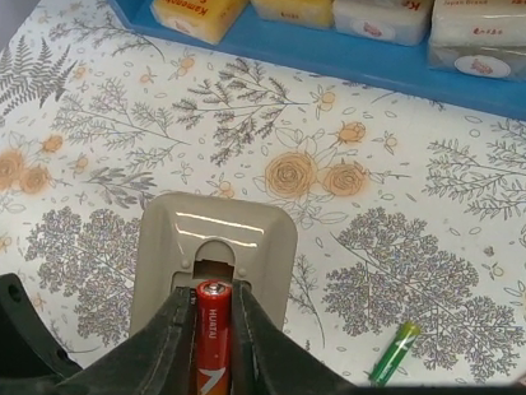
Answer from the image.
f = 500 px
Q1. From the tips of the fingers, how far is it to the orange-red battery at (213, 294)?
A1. It's 0.5 in.

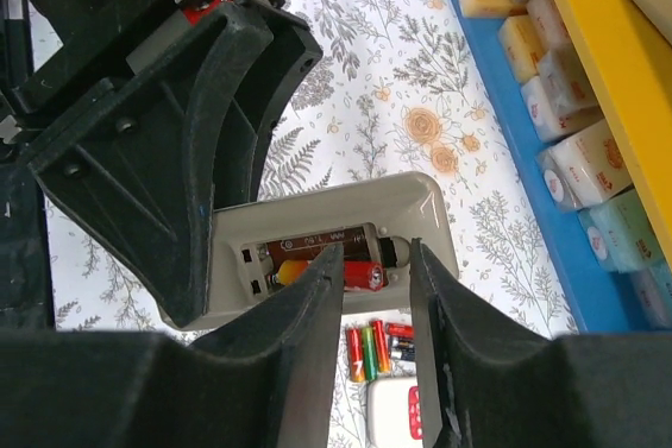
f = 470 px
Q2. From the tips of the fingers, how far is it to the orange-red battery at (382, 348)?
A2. It's 10.6 in.

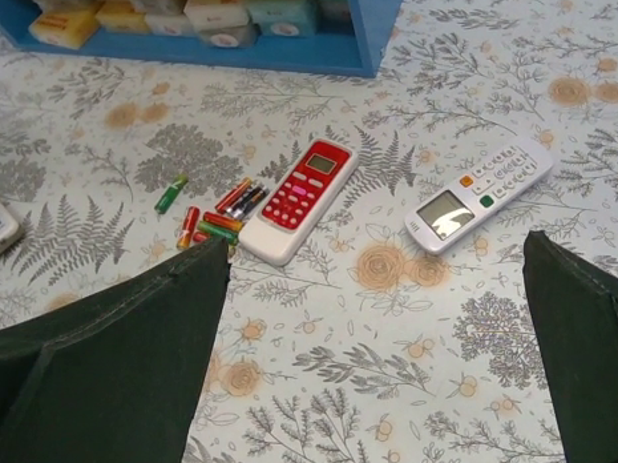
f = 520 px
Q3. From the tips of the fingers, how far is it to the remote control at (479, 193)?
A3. It's 12.3 in.

